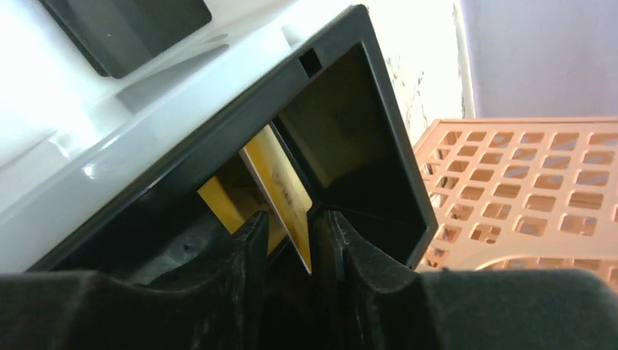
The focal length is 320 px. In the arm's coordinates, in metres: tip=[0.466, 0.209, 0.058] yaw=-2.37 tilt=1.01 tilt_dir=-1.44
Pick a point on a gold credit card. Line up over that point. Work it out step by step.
Gold credit card: pixel (262, 154)
Where the gripper would land: (255, 204)
Error right in the picture ≈ 0.005 m
Error up in the picture ≈ 0.027 m
Picture right, in the arm's axes = (cos(yaw), sin(yaw)) = (cos(-2.37), sin(-2.37)) = (-0.717, -0.697)
Picture up, in the arm's axes = (-sin(yaw), cos(yaw)) = (0.697, -0.717)
Move = error right × picture right + error up × picture up = 0.005 × (-0.717, -0.697) + 0.027 × (0.697, -0.717) = (0.015, -0.023) m
New position = tip + move = (0.466, 0.209) + (0.015, -0.023) = (0.481, 0.186) m
Distance to move = √(0.015² + (-0.023)²) = 0.027 m
Already lined up (within 0.02 m)? 0.027 ≥ 0.02, so no
